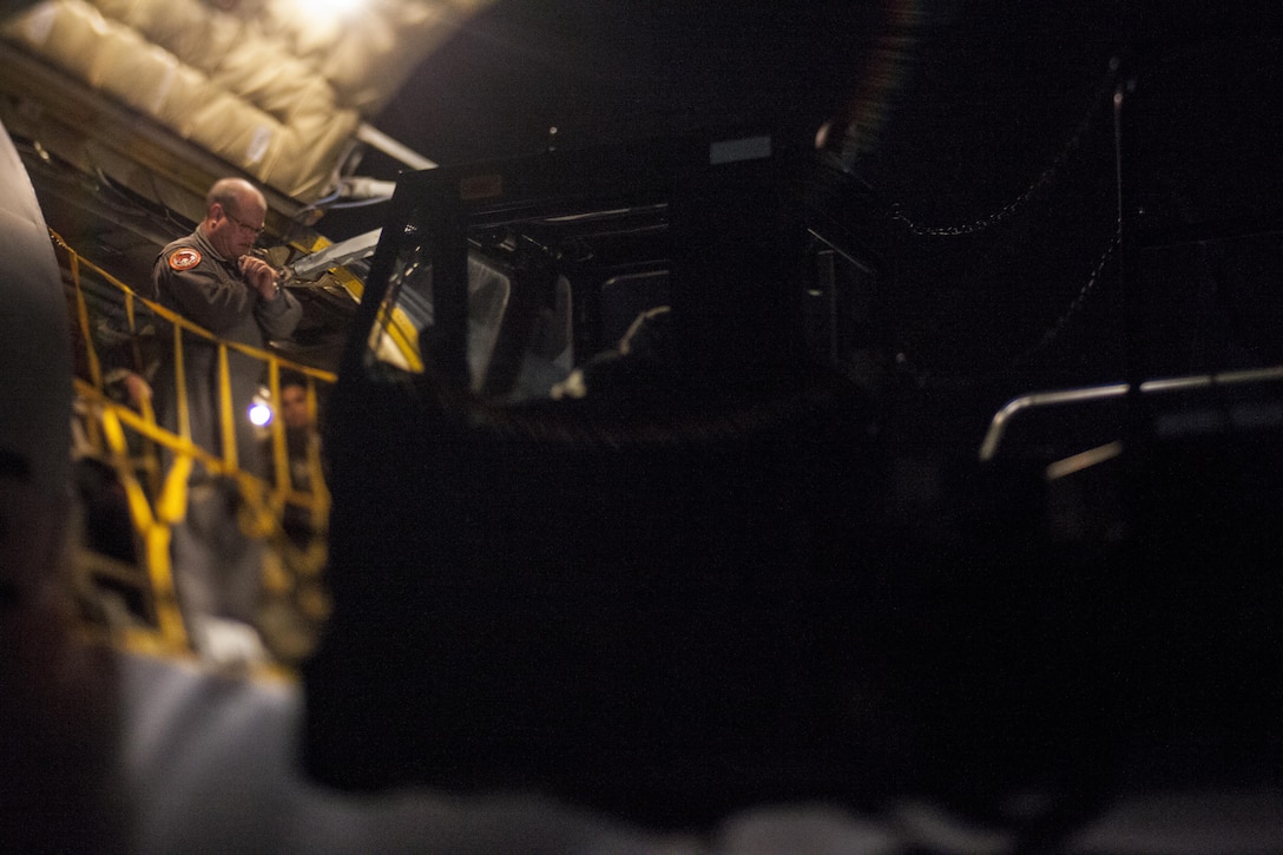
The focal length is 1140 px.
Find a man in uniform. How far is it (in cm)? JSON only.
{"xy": [230, 317], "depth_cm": 406.1}
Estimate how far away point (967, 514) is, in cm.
312.2
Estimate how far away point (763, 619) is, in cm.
329.7
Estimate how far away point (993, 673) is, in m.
3.078
